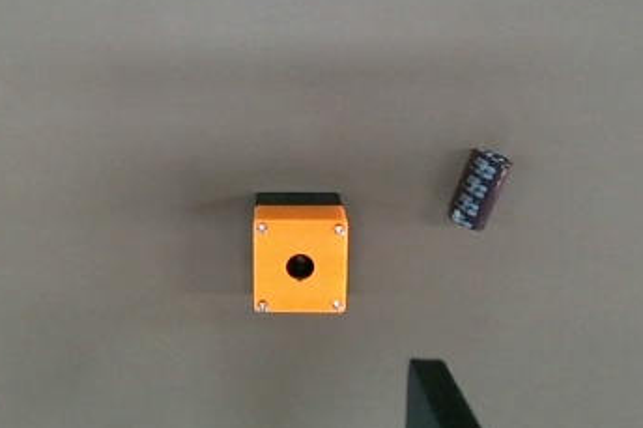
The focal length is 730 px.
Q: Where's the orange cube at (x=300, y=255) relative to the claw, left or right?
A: Right.
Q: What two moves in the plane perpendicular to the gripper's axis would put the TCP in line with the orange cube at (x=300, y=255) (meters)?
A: 0.053 meters to the right, then 0.096 meters down.
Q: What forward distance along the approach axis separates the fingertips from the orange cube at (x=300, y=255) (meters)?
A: 0.388 meters.
